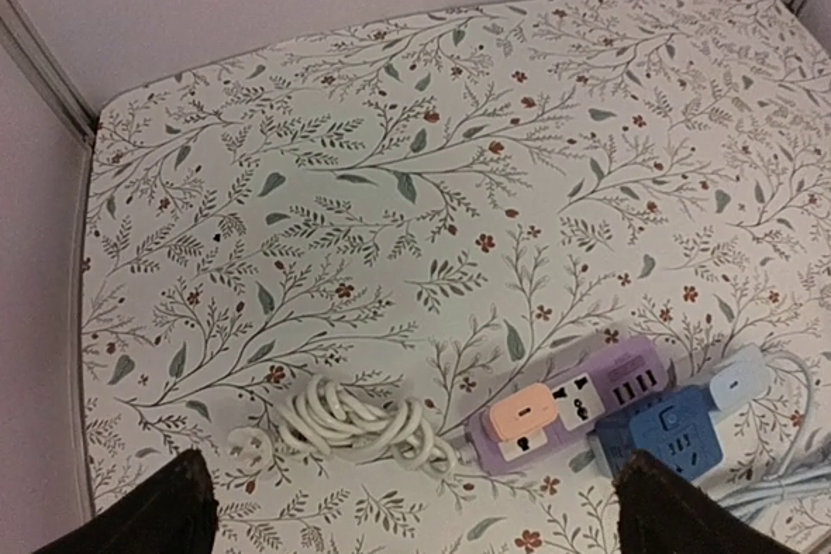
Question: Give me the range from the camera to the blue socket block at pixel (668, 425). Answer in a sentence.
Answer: Seen from the camera, the blue socket block at pixel (668, 425) lies at a depth of 0.256 meters.

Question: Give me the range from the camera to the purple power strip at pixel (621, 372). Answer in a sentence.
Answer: Seen from the camera, the purple power strip at pixel (621, 372) lies at a depth of 0.331 meters.

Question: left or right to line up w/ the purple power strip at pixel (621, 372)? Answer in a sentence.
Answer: The lateral correction needed for the purple power strip at pixel (621, 372) is to the right.

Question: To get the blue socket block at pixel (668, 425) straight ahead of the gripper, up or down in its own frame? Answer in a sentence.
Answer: In the gripper frame, the vertical direction toward the blue socket block at pixel (668, 425) is down.

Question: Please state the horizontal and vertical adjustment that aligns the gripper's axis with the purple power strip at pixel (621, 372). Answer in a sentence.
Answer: Aligning the claw with the purple power strip at pixel (621, 372) in the gripper frame takes 0.156 meters to the right and 0.144 meters down.

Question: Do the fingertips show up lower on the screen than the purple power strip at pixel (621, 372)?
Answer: Yes.

